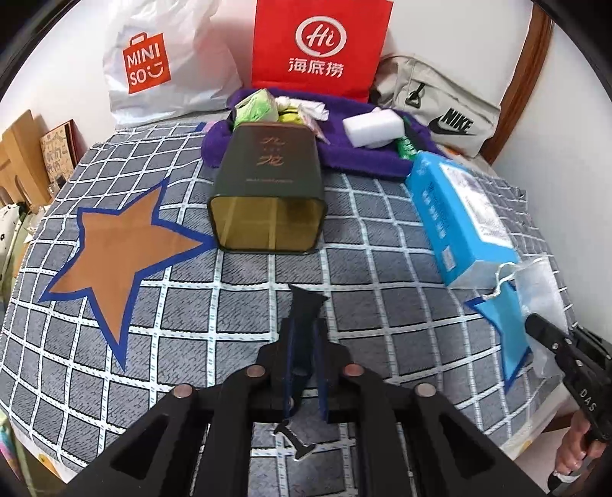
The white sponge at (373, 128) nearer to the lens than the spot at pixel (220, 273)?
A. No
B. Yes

A. No

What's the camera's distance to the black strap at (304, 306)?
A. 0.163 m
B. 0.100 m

A. 0.163 m

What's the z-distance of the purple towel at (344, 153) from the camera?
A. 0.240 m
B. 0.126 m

A. 0.240 m

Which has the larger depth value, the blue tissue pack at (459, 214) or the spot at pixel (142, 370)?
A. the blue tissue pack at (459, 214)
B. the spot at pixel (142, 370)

A. the blue tissue pack at (459, 214)

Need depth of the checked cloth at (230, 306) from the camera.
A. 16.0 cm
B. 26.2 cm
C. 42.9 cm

A. 16.0 cm

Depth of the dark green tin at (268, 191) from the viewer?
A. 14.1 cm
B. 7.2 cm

A. 14.1 cm

